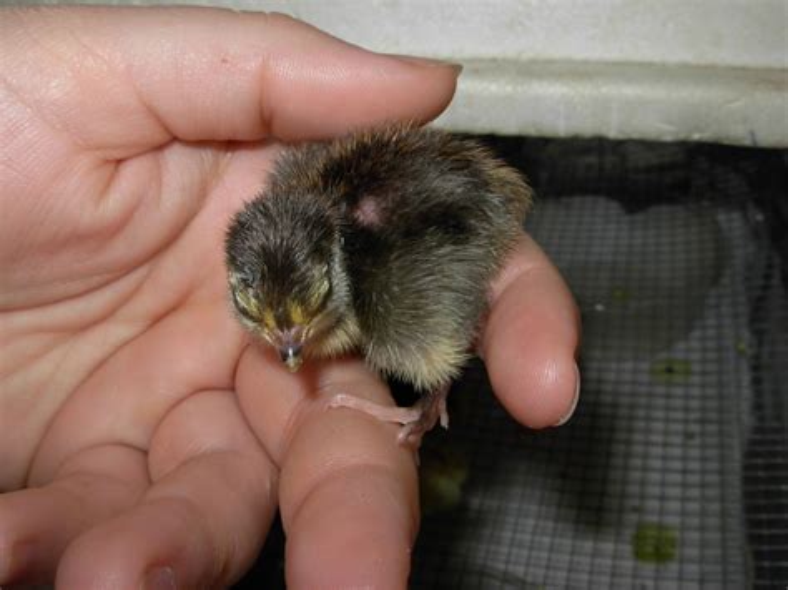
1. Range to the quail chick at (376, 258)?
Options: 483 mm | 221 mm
221 mm
